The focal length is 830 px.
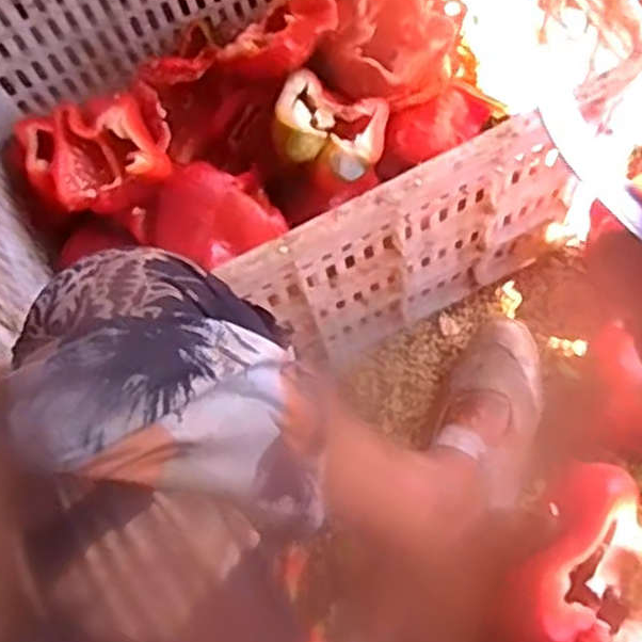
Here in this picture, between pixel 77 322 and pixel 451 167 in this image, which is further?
pixel 451 167

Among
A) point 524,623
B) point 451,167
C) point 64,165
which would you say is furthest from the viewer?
point 64,165

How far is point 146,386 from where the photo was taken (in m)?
0.403

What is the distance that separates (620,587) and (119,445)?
0.250 meters

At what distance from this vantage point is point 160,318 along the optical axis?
41.6cm

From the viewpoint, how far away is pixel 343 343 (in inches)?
31.70

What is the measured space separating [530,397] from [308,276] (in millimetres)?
254

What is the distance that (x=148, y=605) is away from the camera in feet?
1.389

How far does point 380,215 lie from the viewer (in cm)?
56.7

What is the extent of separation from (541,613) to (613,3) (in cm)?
42.1

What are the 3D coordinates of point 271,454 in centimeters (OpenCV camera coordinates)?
(-2.6, 7.0, 45.1)

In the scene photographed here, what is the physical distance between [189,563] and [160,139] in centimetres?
47.3

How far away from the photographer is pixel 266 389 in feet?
1.538

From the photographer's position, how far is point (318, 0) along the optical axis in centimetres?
72.9

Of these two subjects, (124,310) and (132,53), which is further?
(132,53)

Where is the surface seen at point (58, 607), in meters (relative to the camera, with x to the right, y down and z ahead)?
(-0.126, 0.136, 0.416)

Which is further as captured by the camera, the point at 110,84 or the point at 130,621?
the point at 110,84

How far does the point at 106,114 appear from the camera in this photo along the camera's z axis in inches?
29.58

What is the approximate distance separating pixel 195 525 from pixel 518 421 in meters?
0.395

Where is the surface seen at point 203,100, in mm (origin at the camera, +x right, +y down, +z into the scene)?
(-113, -212, 793)

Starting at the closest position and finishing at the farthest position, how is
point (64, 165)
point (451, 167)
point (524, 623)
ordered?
point (524, 623) → point (451, 167) → point (64, 165)

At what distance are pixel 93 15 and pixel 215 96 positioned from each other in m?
0.130

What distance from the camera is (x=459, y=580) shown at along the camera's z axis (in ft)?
1.389
